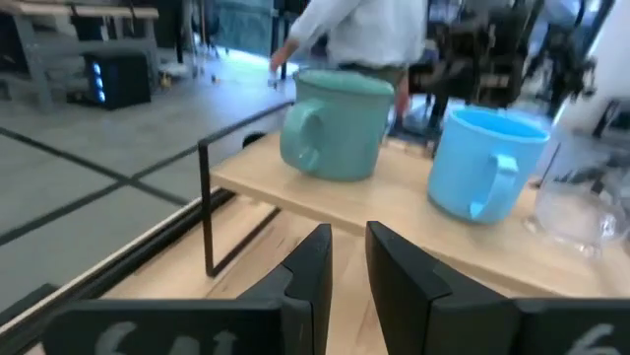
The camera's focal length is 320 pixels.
> whats the distance gripper tips -> the handle located at (506, 166)
About 19.0 centimetres straight-line.
> Report the distance the blue mug located at (490, 147) lies ahead of the fingertips along the gripper's heading.
The blue mug located at (490, 147): 15.4 centimetres.
> Is the blue mug located at (490, 147) right of the gripper or left of it?
For the blue mug located at (490, 147), it's right.
> vertical offset, wrist-cam image, gripper line to the large teal mug located at (336, 121)
Offset is 0.4 centimetres up.
> Along the direction of approach, how far does the large teal mug located at (336, 121) lie ahead of the tips?
Looks like 20.9 centimetres.
